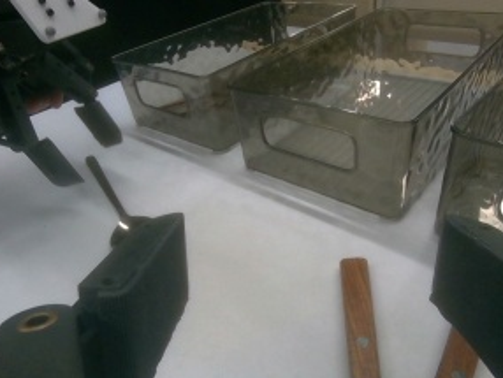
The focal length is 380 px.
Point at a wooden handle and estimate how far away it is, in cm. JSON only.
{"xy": [354, 271], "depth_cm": 22.5}
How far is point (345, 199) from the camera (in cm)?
28.5
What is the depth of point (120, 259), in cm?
7.4
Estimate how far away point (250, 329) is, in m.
0.215
